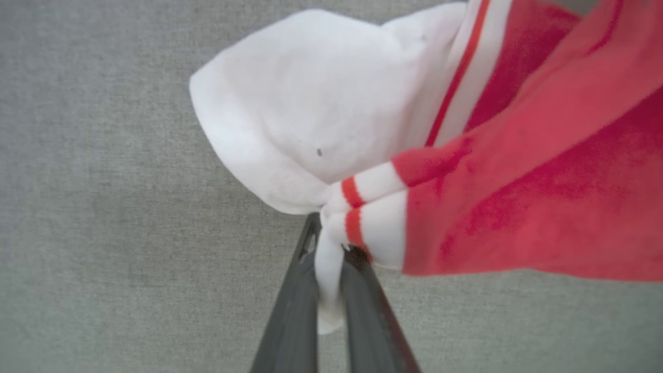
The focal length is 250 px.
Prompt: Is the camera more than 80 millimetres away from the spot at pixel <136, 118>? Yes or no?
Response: yes

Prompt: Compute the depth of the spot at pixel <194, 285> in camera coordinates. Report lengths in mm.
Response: 126 millimetres

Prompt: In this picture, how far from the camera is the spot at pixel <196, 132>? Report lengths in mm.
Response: 113 millimetres

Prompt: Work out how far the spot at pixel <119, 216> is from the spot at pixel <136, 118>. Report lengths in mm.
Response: 47 millimetres

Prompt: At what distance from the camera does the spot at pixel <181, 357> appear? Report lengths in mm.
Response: 135 millimetres

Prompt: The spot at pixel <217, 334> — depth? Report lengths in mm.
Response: 133 millimetres

